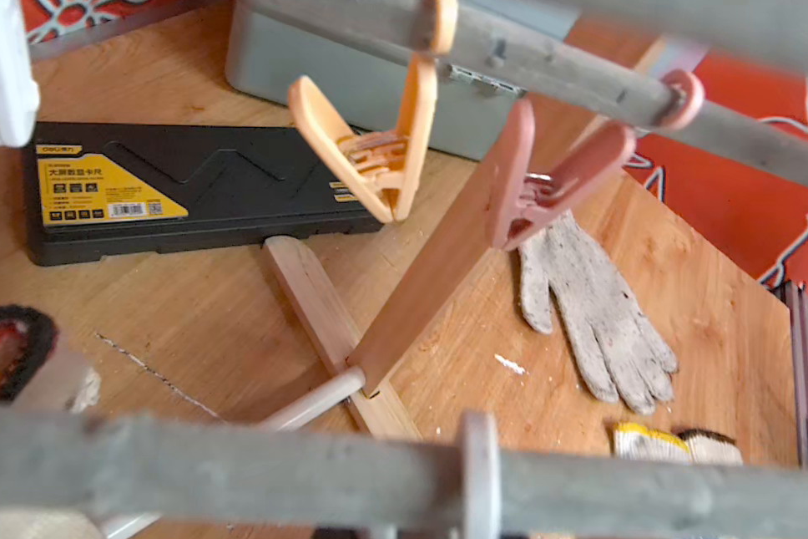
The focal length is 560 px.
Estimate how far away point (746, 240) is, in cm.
75.9
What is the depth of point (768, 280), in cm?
77.1
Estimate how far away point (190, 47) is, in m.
0.493
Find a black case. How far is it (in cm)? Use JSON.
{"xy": [255, 189], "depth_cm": 40.5}
